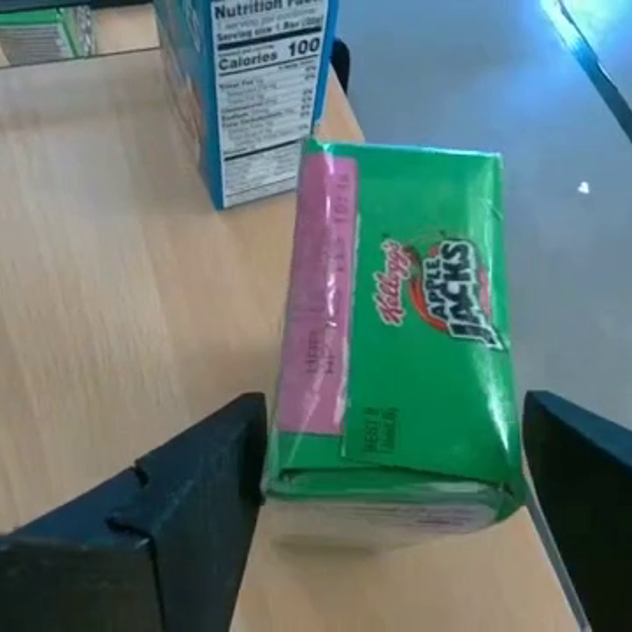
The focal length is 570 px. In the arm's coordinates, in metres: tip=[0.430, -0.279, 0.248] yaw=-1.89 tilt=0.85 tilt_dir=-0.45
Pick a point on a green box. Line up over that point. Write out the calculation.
Green box: pixel (408, 316)
Spot straight below the gripper: (403, 414)
Offset right in the image ≈ -0.003 m
Offset up in the image ≈ 0.010 m
Image right, in the arm's axes = (cos(yaw), sin(yaw)) = (cos(-1.89), sin(-1.89)) = (-0.314, -0.949)
Image up, in the arm's axes = (-sin(yaw), cos(yaw)) = (0.949, -0.314)
Move = offset right · image right + offset up · image up = -0.003 · (-0.314, -0.949) + 0.010 · (0.949, -0.314) = (0.010, 0.000) m
New position = tip + move = (0.430, -0.279) + (0.010, 0.000) = (0.440, -0.279) m
Distance to move = √(0.010² + 0.000²) = 0.010 m
Lined up already (within 0.02 m)? 0.010 < 0.02, so yes
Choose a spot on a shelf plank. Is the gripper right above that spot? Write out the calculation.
Shelf plank: pixel (39, 264)
Spot straight below the gripper: (403, 414)
Offset right in the image ≈ -0.118 m
Offset up in the image ≈ 0.086 m
Image right, in the arm's axes = (cos(yaw), sin(yaw)) = (cos(-1.89), sin(-1.89)) = (-0.314, -0.949)
Image up, in the arm's axes = (-sin(yaw), cos(yaw)) = (0.949, -0.314)
Move = offset right · image right + offset up · image up = -0.118 · (-0.314, -0.949) + 0.086 · (0.949, -0.314) = (0.119, 0.085) m
New position = tip + move = (0.430, -0.279) + (0.119, 0.085) = (0.549, -0.194) m
Distance to move = √(0.119² + 0.085²) = 0.146 m
Lined up (within 0.02 m)? 0.146 ≥ 0.02, so no
